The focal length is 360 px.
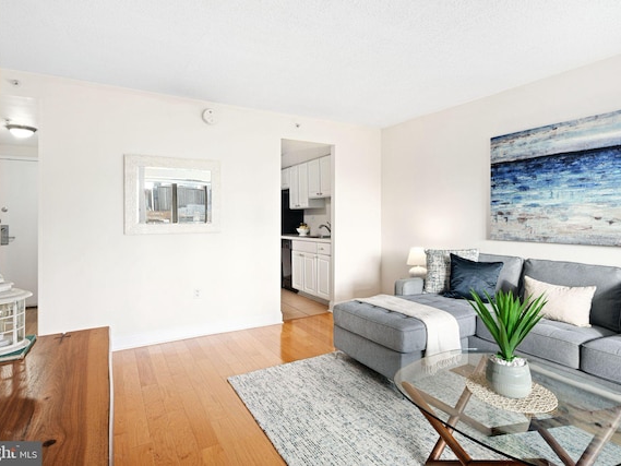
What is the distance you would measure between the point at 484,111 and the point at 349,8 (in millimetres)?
2122

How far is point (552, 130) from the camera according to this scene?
3.06 m

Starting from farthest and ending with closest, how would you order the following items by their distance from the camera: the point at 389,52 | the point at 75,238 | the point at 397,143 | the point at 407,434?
the point at 397,143, the point at 75,238, the point at 389,52, the point at 407,434

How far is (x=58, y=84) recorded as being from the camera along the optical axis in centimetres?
314

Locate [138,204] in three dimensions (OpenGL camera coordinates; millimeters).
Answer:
(-1630, 268, -3476)

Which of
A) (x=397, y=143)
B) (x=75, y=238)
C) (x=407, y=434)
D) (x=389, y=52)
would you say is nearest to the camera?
(x=407, y=434)

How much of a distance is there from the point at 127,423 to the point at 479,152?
147 inches

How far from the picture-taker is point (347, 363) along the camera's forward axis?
119 inches

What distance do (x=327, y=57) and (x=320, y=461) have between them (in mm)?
2661

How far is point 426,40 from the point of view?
2511mm

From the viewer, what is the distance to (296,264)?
5718 millimetres

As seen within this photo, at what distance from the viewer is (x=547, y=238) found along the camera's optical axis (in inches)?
123

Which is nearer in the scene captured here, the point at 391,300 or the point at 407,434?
the point at 407,434

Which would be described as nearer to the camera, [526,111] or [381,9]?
[381,9]

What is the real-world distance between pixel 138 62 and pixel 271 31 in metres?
1.18

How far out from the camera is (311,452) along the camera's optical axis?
1.90 metres

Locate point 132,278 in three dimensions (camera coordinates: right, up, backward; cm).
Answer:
(-169, -44, -349)

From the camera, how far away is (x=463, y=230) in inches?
152

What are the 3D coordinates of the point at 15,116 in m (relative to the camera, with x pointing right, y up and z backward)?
(-2.95, 1.17, -3.69)

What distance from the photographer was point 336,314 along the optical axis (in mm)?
3009

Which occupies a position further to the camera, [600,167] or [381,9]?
[600,167]

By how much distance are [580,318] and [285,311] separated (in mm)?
3194

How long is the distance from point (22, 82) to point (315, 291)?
384 cm
